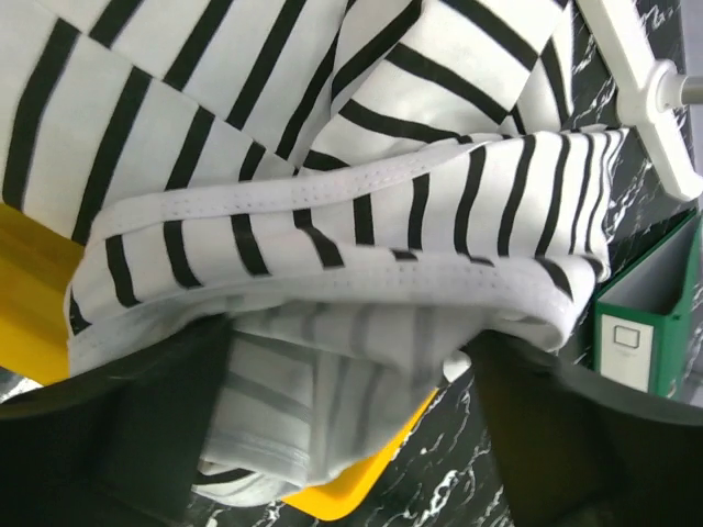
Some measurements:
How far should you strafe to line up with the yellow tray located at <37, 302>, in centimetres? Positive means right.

-9.8

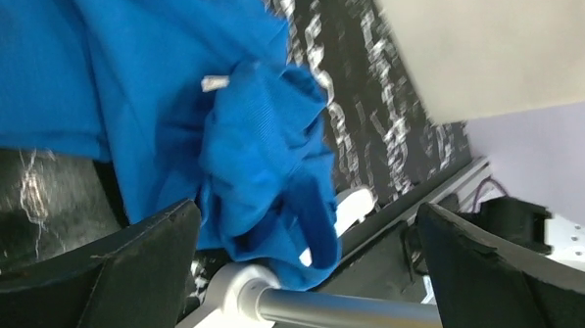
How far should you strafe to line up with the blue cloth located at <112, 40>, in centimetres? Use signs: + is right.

-11.7

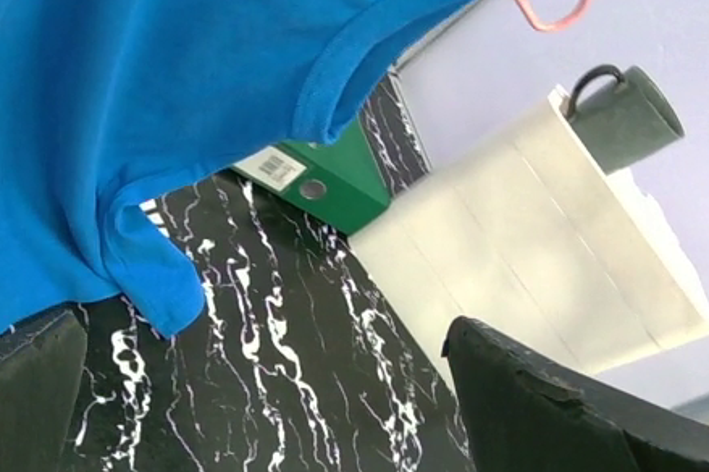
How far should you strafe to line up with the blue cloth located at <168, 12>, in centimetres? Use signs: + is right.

-5.8

